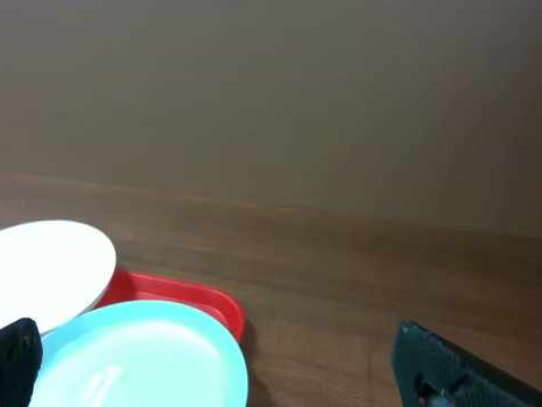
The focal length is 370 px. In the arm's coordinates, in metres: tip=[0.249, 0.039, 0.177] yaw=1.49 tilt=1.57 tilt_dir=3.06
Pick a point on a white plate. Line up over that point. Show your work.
White plate: pixel (17, 277)
Where the gripper would land: below the picture
Gap right in the picture ≈ -0.216 m
Gap up in the picture ≈ 0.260 m
Picture right, in the arm's axes = (cos(yaw), sin(yaw)) = (cos(1.49), sin(1.49)) = (0.081, 0.997)
Picture up, in the arm's axes = (-sin(yaw), cos(yaw)) = (-0.997, 0.081)
Move = gap right × picture right + gap up × picture up = -0.216 × (0.081, 0.997) + 0.260 × (-0.997, 0.081) = (-0.277, -0.194) m
Target = tip + move = (0.249, 0.039) + (-0.277, -0.194) = (-0.028, -0.155) m
Length of the move = √((-0.277)² + (-0.194)²) = 0.338 m
Lined up already (within 0.02 m)? 0.338 ≥ 0.02, so no
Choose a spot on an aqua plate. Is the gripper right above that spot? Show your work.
Aqua plate: pixel (141, 356)
Where the gripper would land: below the picture
Gap right in the picture ≈ -0.057 m
Gap up in the picture ≈ 0.154 m
Picture right, in the arm's axes = (cos(yaw), sin(yaw)) = (cos(1.49), sin(1.49)) = (0.081, 0.997)
Picture up, in the arm's axes = (-sin(yaw), cos(yaw)) = (-0.997, 0.081)
Move = gap right × picture right + gap up × picture up = -0.057 × (0.081, 0.997) + 0.154 × (-0.997, 0.081) = (-0.158, -0.044) m
Target = tip + move = (0.249, 0.039) + (-0.158, -0.044) = (0.091, -0.005) m
Length of the move = √((-0.158)² + (-0.044)²) = 0.164 m
Lined up (within 0.02 m)? 0.164 ≥ 0.02, so no
